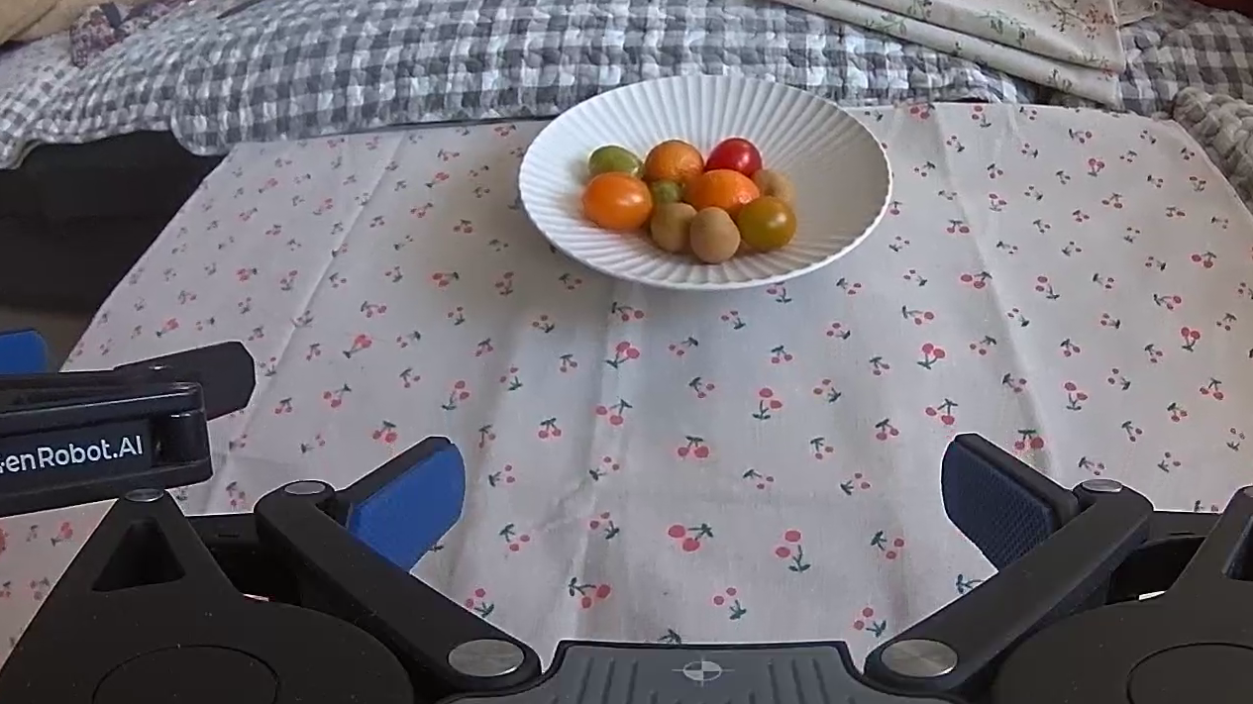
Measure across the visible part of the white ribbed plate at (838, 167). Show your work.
True span ≈ 21.3 cm
Edge pixels: (519, 178), (890, 186)
Apparent span = √((890 − 519)² + (186 − 178)²) = 371 px
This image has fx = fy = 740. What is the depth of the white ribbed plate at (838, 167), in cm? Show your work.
Depth = focal length × true span ÷ apparent span = 740 × 21.3 ÷ 371 = 42.5 cm
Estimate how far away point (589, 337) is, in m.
0.38
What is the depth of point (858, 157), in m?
0.44
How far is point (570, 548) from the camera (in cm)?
28.8
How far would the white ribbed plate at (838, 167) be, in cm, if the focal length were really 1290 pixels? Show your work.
Depth = focal length × true span ÷ apparent span = 1290 × 21.3 ÷ 371 = 74.1 cm
